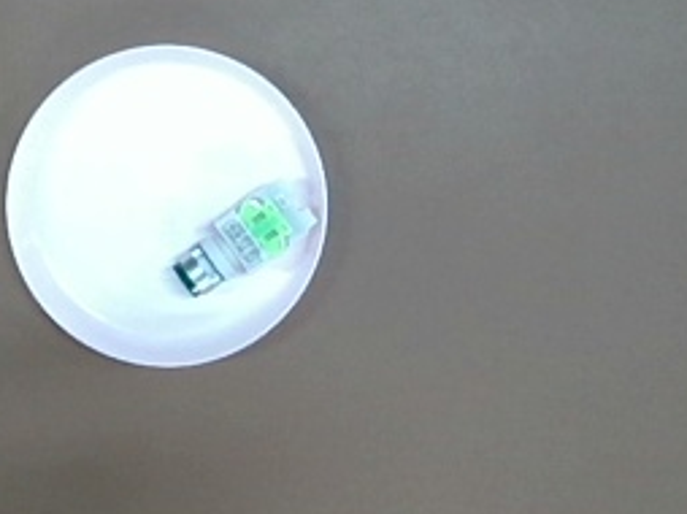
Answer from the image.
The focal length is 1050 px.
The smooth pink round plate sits 61.1 centimeters from the camera.
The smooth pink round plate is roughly 18.7 centimeters across.
